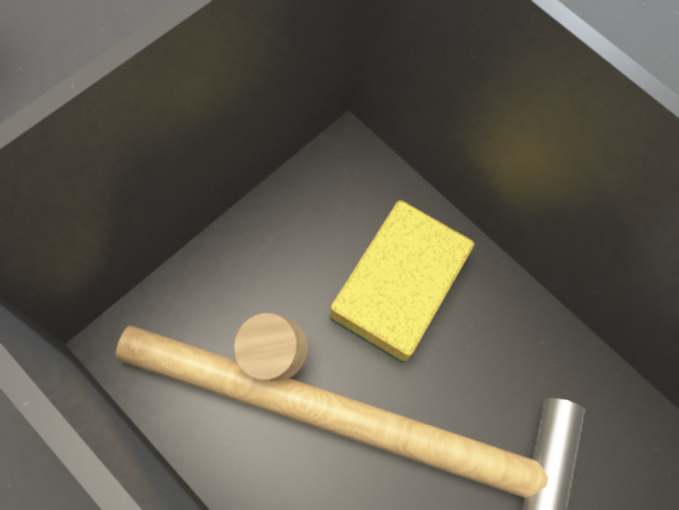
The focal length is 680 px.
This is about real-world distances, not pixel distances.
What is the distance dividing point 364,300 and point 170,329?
0.459 feet

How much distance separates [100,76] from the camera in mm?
301

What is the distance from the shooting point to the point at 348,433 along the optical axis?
44.7cm

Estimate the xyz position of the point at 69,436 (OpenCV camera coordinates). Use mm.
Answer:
(-98, 66, 247)

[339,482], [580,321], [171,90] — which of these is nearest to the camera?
[171,90]

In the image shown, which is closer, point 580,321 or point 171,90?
point 171,90

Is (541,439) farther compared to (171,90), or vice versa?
(541,439)

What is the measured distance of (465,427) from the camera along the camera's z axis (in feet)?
1.551

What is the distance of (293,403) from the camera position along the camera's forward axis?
0.446 metres

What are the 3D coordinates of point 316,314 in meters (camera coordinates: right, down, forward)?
(-0.017, 0.043, 0.494)

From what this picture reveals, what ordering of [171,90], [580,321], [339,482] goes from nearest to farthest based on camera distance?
[171,90]
[339,482]
[580,321]

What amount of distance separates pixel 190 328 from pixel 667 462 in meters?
0.347

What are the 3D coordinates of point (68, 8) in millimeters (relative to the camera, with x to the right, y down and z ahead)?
(-229, -208, 575)

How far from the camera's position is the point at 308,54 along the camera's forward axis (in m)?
0.432

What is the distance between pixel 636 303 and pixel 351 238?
7.98 inches

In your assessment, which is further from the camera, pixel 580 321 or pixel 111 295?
pixel 580 321

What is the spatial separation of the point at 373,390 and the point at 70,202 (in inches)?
9.39

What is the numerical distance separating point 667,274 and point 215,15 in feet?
0.949

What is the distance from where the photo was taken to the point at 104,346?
0.476 meters

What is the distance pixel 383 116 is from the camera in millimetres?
520

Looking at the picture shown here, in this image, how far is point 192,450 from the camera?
1.495ft

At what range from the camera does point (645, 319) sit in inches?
17.43

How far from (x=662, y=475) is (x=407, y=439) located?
184 mm
